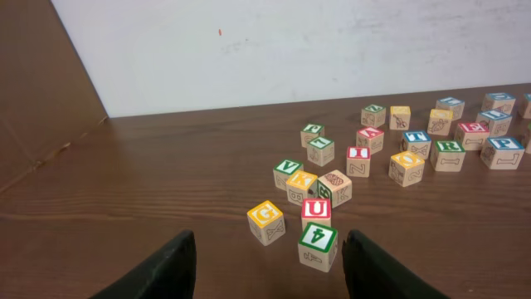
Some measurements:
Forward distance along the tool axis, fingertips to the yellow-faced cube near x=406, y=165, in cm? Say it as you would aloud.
twenty-two centimetres
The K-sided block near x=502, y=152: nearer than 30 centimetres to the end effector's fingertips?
no
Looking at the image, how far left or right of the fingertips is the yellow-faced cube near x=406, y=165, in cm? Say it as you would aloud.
right by seventeen centimetres
